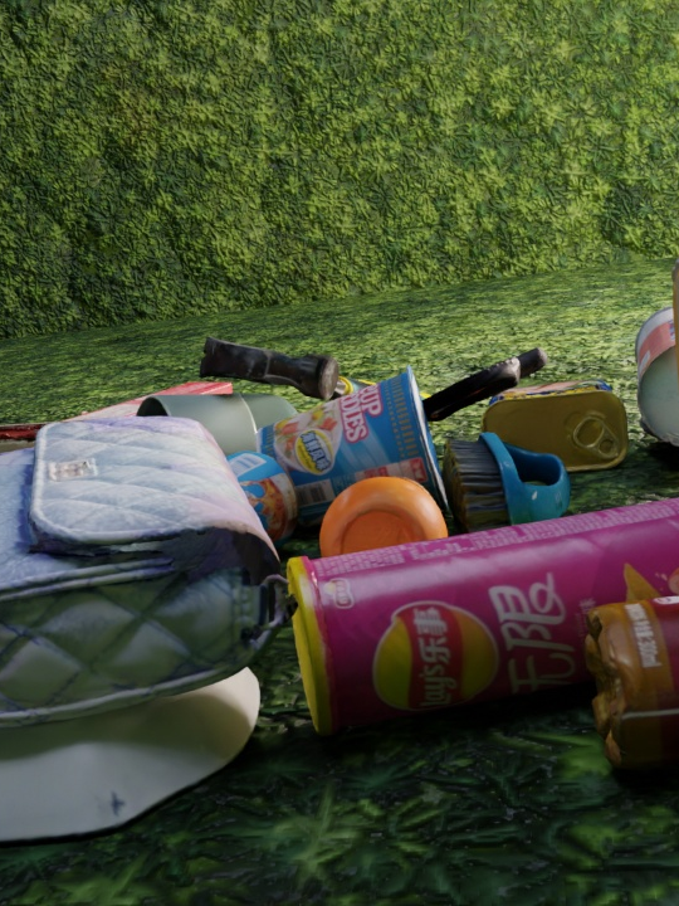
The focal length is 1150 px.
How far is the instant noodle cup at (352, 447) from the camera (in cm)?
75.7
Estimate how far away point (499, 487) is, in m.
0.660
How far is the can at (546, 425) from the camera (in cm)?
84.9
